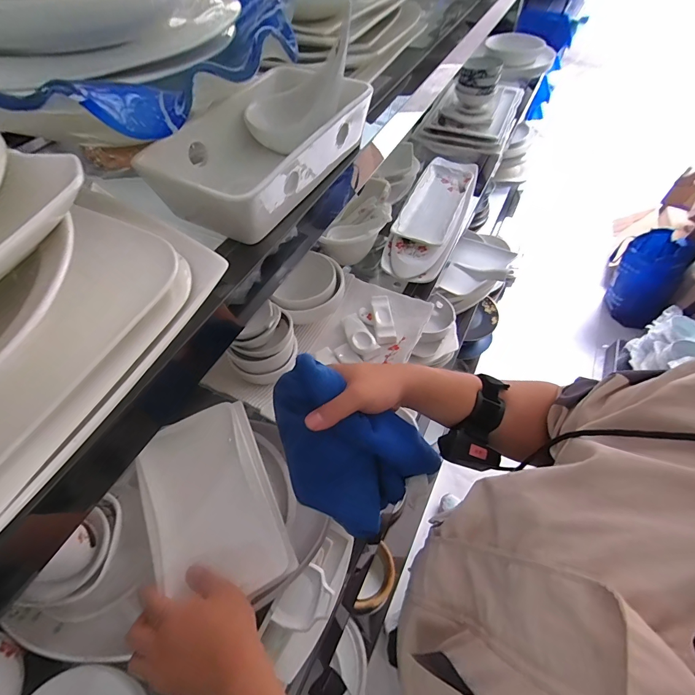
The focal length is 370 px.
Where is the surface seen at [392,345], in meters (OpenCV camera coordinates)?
(0.079, -0.004, 0.643)

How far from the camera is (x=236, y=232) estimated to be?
338 millimetres

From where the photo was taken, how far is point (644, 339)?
157.0 centimetres

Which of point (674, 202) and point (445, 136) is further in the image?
point (674, 202)

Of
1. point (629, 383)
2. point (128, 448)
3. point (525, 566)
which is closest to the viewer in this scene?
point (525, 566)

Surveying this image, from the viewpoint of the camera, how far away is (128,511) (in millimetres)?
519

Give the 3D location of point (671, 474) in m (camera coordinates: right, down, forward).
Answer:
(0.187, 0.073, 0.213)

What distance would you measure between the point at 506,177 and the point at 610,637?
5.385ft

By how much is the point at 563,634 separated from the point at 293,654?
0.700 metres

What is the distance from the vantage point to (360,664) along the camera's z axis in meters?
1.023

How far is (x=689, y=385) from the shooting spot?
0.803ft

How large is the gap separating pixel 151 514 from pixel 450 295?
2.930 feet

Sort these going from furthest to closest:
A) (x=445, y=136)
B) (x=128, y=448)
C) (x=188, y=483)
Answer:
(x=445, y=136), (x=128, y=448), (x=188, y=483)

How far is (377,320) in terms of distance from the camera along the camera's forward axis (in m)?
0.648

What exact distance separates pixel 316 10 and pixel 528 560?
714 mm

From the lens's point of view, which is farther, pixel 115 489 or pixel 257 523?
pixel 115 489

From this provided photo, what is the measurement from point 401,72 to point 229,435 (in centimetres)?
68.8

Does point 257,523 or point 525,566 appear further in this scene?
point 257,523

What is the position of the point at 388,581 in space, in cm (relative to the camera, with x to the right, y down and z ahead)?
(12.6, 71.3, 111.9)

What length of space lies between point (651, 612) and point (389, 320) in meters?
0.520

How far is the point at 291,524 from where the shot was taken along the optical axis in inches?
18.42

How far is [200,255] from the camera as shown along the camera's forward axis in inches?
11.43

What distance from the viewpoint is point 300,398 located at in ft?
1.252
